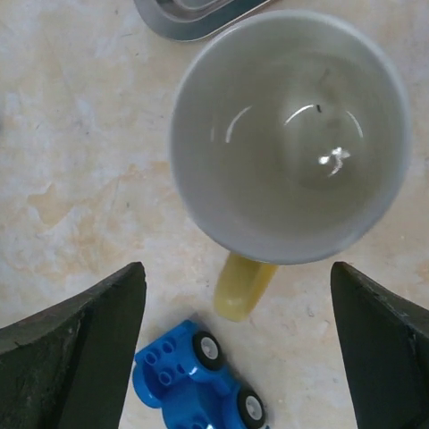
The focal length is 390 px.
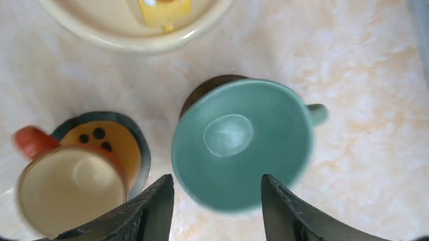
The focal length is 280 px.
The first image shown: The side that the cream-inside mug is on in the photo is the right.
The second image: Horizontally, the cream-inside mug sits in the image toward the left.
